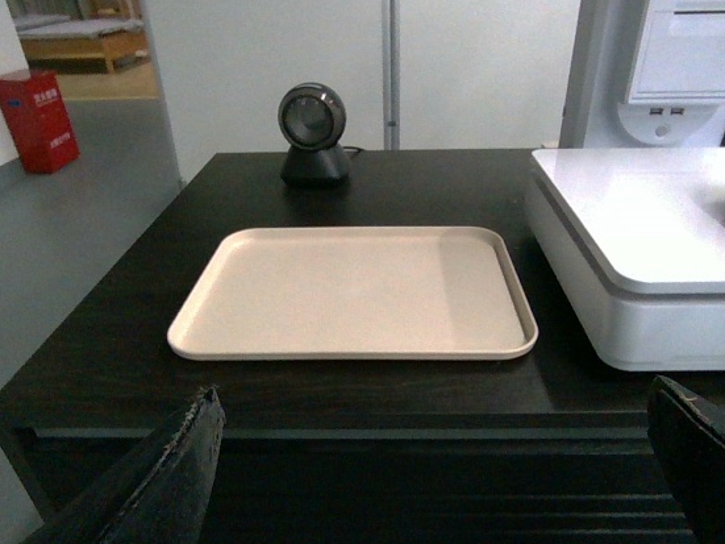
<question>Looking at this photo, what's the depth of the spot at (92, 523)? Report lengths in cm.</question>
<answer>Roughly 7.0 centimeters.</answer>
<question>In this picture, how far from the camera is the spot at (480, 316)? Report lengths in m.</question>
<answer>Somewhere near 0.451 meters.</answer>
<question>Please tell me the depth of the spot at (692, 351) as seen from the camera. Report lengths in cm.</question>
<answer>That's 34.7 centimeters.</answer>
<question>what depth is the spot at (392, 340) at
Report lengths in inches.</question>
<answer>16.9 inches or so.</answer>
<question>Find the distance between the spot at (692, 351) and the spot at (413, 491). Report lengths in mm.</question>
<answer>My estimate is 218 millimeters.</answer>
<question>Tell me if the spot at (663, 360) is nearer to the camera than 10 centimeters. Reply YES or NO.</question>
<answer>NO.</answer>
